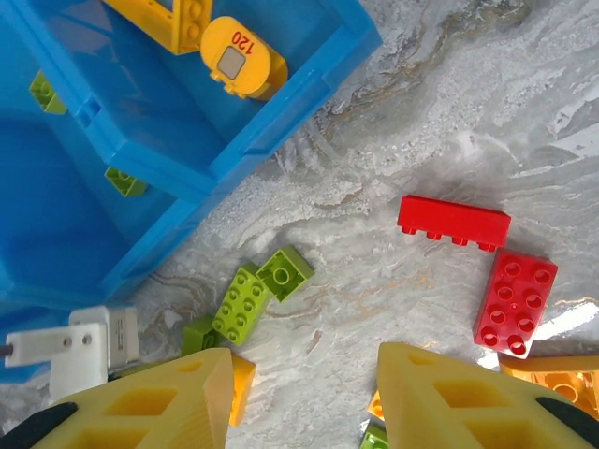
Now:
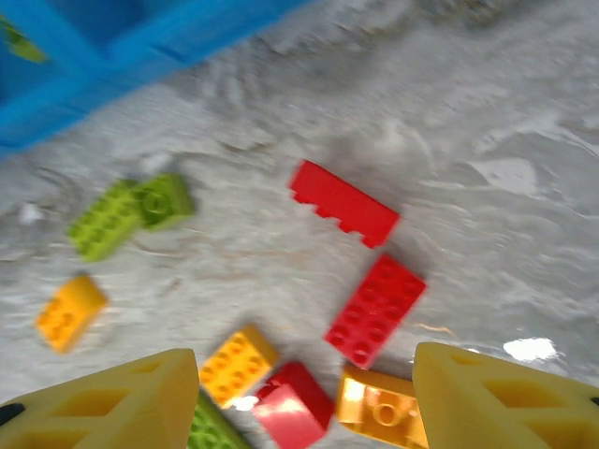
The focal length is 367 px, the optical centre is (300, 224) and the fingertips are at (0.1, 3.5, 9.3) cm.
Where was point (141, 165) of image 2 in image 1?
[251, 247]
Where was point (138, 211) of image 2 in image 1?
[266, 287]
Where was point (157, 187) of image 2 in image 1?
[277, 261]
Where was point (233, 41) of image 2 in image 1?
[301, 121]
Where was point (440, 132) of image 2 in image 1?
[511, 127]
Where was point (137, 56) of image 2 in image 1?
[234, 166]
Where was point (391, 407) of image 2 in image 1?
[567, 385]
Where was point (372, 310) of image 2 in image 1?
[513, 304]
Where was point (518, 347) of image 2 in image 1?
out of view
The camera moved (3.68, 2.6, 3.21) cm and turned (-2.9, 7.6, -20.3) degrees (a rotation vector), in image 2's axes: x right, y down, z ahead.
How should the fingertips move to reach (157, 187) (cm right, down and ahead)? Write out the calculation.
Same point in image 1: (277, 261)
Lens distortion: small
Without the rotation = (277, 261) rotated by (2.9, -7.6, 20.3) degrees = (220, 224)
Parallax in x = 220 - 157 = 63 px
Pixels from centre = 220 - 300 = -80 px
Depth = (focal length * move right - pixels from centre * move ahead) / parallax = (367 * 3.68 - (-80) * 3.21) / 63 = (1350.56 - (-256.8)) / 63 = 1607.36 / 63 = 25.5 cm
Right of the camera = (x - centre x) * depth / focal length = (157 - 300) * 25.5 / 367 = -9.9 cm
Down from the camera = (y - centre y) * depth / focal length = (187 - 224) * 25.5 / 367 = -2.6 cm
From the fingertips = (right, down, depth) - fingertips = (-9.9, -2.6, 25.5) - (0.1, 3.5, 9.3) = (-10.0, -6.1, 16.2) cm
If I closed now, would that point be between the fingertips? no
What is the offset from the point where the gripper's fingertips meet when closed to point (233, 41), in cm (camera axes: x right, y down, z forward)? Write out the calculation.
Same point in image 1: (301, 121)
Lens distortion: small
Without the rotation = (301, 121) rotated by (2.9, -7.6, 20.3) degrees = (293, 99)
Parallax in x = 293 - 233 = 60 px
Pixels from centre = 293 - 300 = -7 px
Depth = (focal length * move right - pixels from centre * move ahead) / parallax = (367 * 3.68 - (-7) * 3.21) / 60 = (1350.56 - (-22.47)) / 60 = 1373.03 / 60 = 22.9 cm
Right of the camera = (x - centre x) * depth / focal length = (233 - 300) * 22.9 / 367 = -4.2 cm
Down from the camera = (y - centre y) * depth / focal length = (41 - 224) * 22.9 / 367 = -11.4 cm
From the fingertips = (right, down, depth) - fingertips = (-4.2, -11.4, 22.9) - (0.1, 3.5, 9.3) = (-4.3, -14.9, 13.6) cm
If I closed now, would that point be between the fingertips? no
